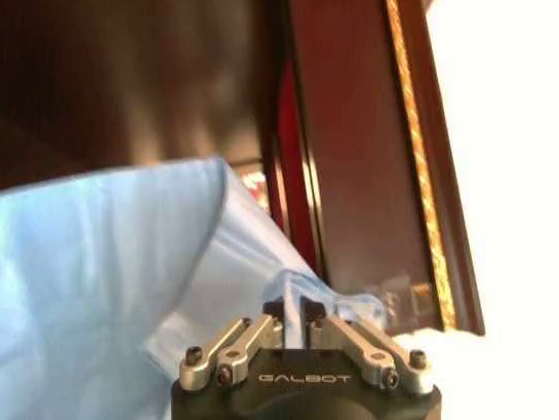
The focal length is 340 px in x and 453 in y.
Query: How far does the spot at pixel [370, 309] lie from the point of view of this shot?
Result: Around 36.3 centimetres.
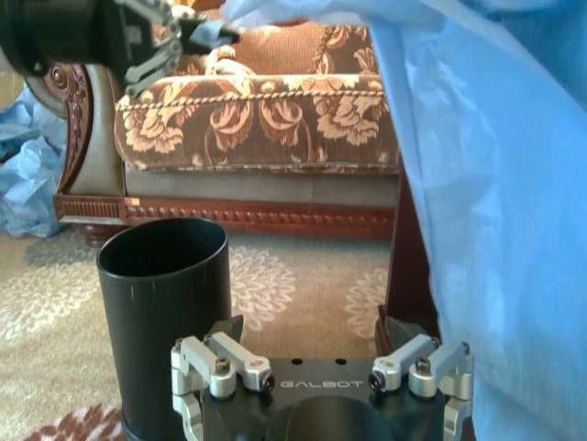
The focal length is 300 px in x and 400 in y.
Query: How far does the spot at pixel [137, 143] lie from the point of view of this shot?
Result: Around 92.9 centimetres.
